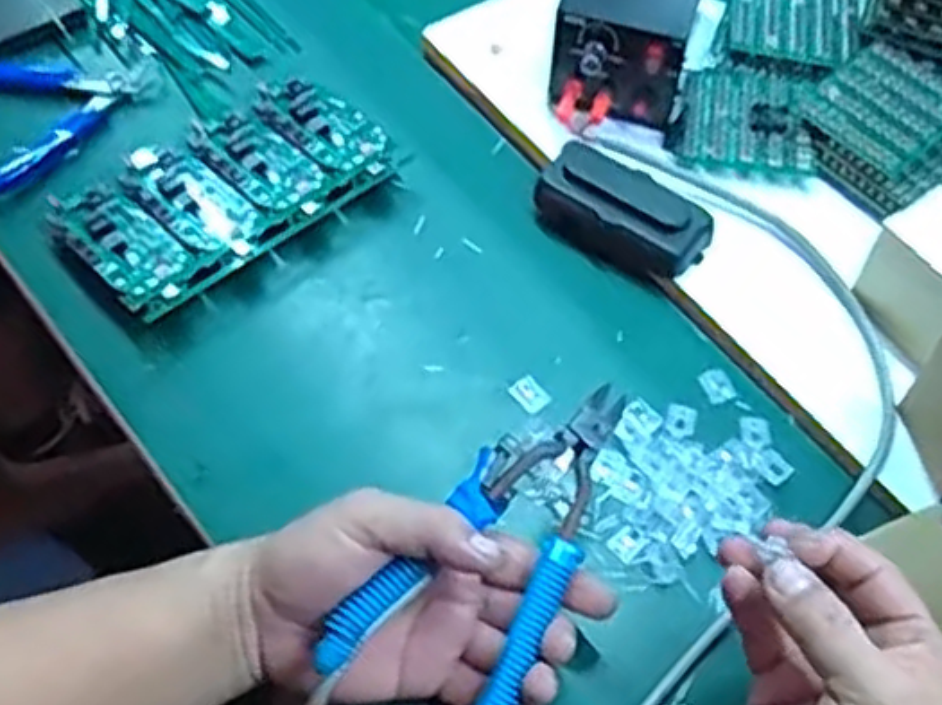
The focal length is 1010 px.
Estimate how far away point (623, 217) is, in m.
0.60
